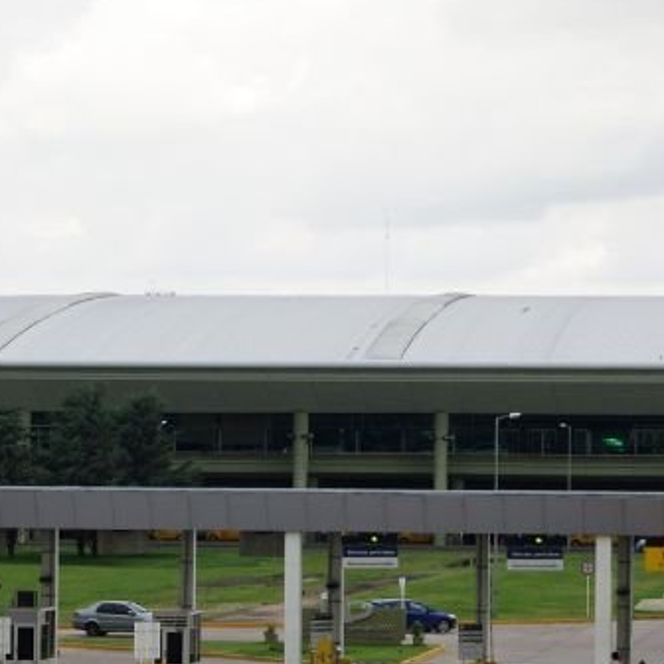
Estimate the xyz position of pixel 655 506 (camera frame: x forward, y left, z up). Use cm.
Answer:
(6433, -972, -526)

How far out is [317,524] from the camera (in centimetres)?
6603

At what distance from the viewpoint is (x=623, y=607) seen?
78.0 meters

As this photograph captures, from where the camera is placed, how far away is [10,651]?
71530 millimetres

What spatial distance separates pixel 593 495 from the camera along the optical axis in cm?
6526

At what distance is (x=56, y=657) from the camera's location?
2877 inches

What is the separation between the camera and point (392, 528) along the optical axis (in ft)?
216

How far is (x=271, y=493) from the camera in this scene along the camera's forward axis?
217ft

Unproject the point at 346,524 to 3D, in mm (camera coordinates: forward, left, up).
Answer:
(65727, -451, -5885)

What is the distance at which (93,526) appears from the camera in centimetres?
6794

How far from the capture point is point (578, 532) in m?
64.4

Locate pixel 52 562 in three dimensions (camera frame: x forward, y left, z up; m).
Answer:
(75.90, 9.77, -8.07)
